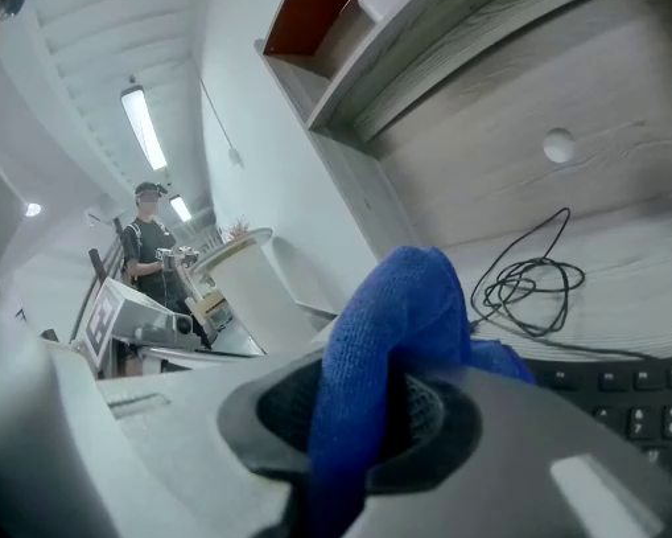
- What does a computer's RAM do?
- RAM temporarily holds the data and programs that a computer is actively using.
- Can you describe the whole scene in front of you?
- A blue cloth is held in my gripper above a pale wood-grain desk with a black cable and part of a black keyboard on it. A shelf sits above the desk beside a white wall. In the background, a person in dark clothes and a cap stands in a room lit by ceiling lights.
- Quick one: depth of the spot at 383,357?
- 7.9 centimeters
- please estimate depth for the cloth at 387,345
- 8.2 centimeters
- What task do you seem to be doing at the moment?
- I seem to be holding a blue cloth over a desk, probably to wipe or tidy it.
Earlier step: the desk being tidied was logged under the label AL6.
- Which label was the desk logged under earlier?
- The desk was logged under the label AL6.
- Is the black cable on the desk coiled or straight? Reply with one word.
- Coiled
